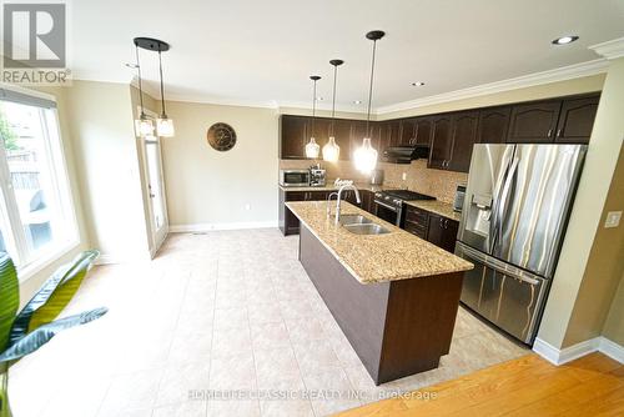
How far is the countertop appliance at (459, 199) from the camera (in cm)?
347.8
